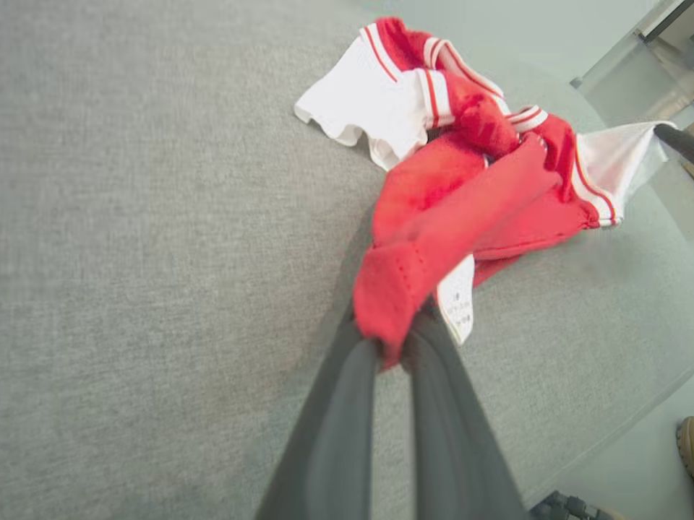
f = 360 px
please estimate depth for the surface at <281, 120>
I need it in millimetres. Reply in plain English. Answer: The distance between the lens and the surface at <281, 120> is 234 mm.
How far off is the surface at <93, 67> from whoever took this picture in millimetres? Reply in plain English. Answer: The depth at the surface at <93, 67> is 201 mm.
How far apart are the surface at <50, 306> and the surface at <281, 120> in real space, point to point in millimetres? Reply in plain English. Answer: From the surface at <50, 306> to the surface at <281, 120> it is 160 mm.
